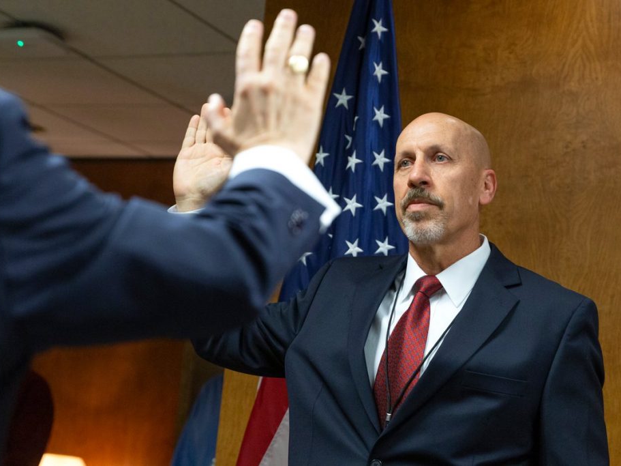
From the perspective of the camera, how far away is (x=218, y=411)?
5.37m

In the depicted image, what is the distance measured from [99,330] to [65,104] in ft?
16.0

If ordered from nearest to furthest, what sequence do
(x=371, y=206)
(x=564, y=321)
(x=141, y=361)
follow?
1. (x=564, y=321)
2. (x=371, y=206)
3. (x=141, y=361)

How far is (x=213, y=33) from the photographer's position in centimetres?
399

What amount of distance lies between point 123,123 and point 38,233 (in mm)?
5097

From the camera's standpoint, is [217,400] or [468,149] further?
[217,400]

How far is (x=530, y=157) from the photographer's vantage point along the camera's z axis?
9.29 ft

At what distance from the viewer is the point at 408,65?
309 cm

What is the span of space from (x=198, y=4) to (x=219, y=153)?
230 centimetres

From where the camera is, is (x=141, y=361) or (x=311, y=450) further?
(x=141, y=361)

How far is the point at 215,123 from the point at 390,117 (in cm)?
175

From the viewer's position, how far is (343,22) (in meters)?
3.21

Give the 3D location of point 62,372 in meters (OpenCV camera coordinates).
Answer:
(-1.94, 1.09, 6.48)

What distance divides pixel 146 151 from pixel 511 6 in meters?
3.94

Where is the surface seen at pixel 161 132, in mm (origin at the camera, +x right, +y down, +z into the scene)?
(-1031, -697, 5716)

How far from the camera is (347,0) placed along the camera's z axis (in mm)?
3217

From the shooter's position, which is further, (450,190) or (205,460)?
(205,460)

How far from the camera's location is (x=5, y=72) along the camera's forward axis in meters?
4.81

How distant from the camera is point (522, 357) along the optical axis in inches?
71.1

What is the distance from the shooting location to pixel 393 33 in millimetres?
2675

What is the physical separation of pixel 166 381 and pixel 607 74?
4352 mm

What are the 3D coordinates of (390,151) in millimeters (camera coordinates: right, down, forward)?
(252, -256, 2585)

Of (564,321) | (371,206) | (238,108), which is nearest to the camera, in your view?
(238,108)
